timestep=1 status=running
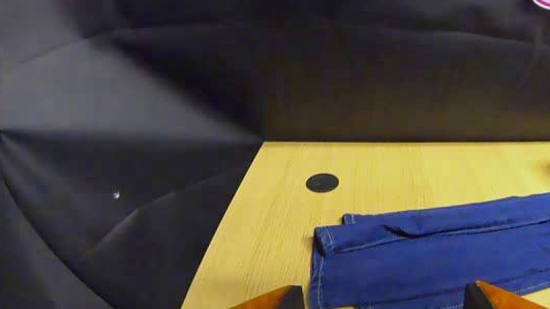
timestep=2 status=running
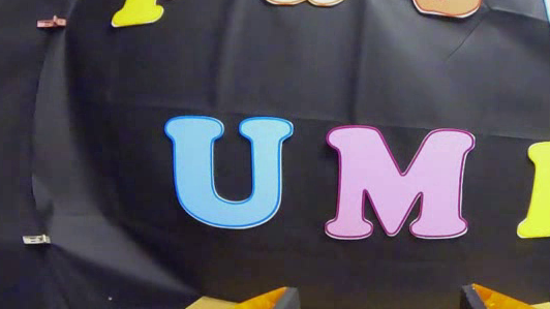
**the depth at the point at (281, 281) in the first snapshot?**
15.0 in.

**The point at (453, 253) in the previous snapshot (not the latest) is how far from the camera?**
14.0 in.

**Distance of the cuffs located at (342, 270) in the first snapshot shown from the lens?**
14.7 in.

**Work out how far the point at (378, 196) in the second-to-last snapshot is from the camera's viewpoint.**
19.4 in.

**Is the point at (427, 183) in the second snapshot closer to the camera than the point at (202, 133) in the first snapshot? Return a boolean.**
False

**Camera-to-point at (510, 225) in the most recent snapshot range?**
27.5 in.

